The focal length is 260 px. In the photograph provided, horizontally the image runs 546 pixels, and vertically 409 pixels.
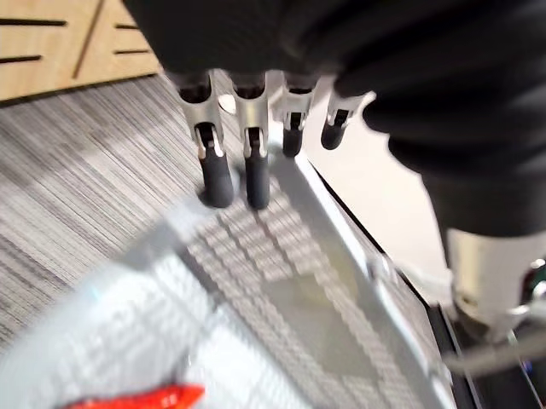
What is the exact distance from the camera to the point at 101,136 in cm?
67.2

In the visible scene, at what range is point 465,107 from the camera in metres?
0.063

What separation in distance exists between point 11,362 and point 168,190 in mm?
613

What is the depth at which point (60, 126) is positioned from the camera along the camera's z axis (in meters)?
0.596

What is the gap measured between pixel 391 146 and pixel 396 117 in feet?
0.122

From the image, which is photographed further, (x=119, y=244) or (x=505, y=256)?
(x=119, y=244)

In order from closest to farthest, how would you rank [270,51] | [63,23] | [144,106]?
[270,51], [63,23], [144,106]

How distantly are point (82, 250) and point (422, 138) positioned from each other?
0.612 metres

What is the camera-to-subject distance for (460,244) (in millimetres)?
139

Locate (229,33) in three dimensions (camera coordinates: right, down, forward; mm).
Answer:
(-11, -39, 57)

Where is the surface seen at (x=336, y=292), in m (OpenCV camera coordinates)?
(0.052, 0.074, 0.235)

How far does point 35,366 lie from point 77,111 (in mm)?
684

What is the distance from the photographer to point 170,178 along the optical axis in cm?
77.5

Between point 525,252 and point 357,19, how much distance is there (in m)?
0.145

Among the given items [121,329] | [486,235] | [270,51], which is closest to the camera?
[270,51]

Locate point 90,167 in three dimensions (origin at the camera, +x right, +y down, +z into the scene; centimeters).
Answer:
(-44.5, -10.5, 60.6)

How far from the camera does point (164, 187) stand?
74.1 centimetres

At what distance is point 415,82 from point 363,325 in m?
0.235

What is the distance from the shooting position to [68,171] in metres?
0.563

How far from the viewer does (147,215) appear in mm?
658

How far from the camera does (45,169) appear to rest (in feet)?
1.728

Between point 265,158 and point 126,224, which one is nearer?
point 265,158

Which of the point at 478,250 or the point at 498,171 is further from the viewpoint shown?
the point at 478,250
